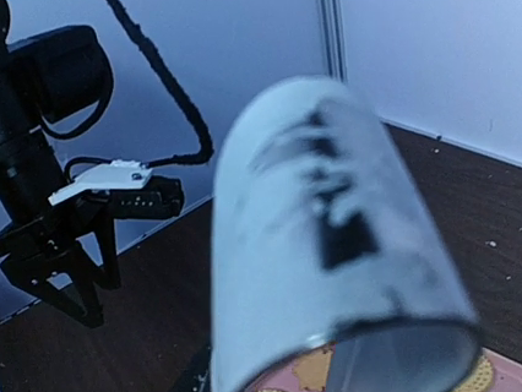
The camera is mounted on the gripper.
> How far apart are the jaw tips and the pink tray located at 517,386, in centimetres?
approximately 31.9 centimetres
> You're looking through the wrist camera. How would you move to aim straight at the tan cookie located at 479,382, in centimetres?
right 16.5 centimetres; down 21.9 centimetres
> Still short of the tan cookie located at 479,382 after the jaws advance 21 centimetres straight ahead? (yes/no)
no
